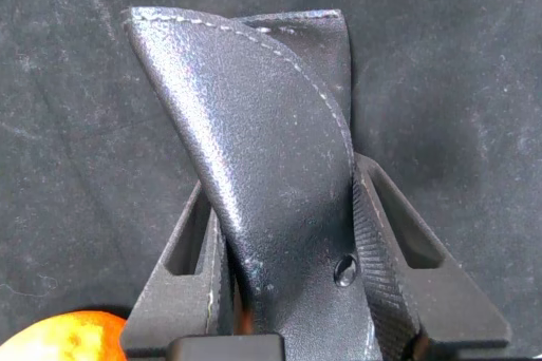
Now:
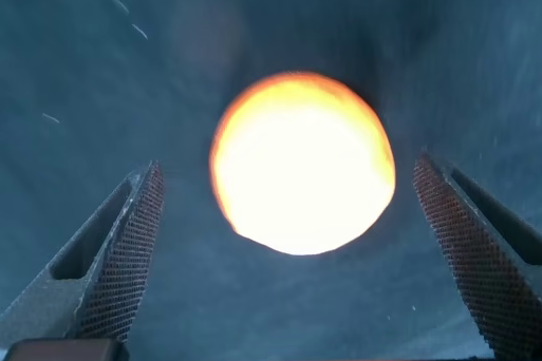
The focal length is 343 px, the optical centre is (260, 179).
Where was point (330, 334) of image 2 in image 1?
out of view
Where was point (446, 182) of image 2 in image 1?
on the gripper
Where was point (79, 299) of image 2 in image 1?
on the gripper
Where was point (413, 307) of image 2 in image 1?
out of view
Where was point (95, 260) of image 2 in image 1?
on the gripper
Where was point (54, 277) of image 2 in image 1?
on the gripper
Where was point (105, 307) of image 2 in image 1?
on the gripper
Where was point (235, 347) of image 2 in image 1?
out of view
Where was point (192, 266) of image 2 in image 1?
out of view
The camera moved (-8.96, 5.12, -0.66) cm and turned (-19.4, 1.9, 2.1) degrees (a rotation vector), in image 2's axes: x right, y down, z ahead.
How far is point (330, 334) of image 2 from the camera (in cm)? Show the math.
Same point in image 1: out of view, so can't triangulate
Depth ≈ 25.0 cm
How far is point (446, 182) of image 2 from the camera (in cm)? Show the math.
Same point in image 1: it moves with the camera, so can't triangulate
Depth ≈ 9.6 cm
